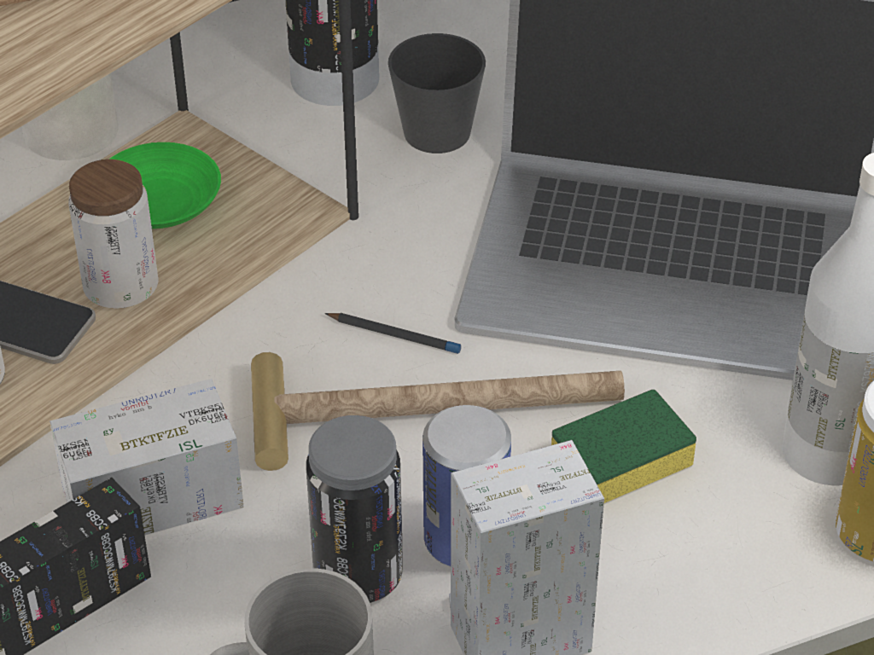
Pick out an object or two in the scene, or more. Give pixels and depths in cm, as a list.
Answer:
- bowl (174, 180): 189.6 cm
- hammer (404, 401): 167.7 cm

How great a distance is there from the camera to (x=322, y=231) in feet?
6.07

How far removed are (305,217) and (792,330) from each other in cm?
45.2

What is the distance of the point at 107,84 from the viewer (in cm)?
191.5

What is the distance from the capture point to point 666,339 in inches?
68.57

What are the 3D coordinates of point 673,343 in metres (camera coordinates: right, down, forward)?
(0.202, 0.013, 1.739)

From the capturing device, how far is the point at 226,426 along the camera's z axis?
1575 mm

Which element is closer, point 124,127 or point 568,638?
point 568,638

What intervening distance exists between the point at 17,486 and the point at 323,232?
380 millimetres

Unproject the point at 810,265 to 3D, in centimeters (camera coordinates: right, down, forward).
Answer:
(33.0, -5.5, 180.7)

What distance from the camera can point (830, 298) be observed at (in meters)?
1.51

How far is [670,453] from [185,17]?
1.677ft

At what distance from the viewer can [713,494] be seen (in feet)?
5.36

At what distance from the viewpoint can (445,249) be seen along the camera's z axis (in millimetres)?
1843

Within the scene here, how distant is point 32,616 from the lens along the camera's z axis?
150.1 cm

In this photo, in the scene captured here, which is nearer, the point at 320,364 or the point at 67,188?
the point at 320,364

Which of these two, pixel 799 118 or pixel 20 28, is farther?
pixel 799 118

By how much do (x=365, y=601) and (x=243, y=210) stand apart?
21.75 inches
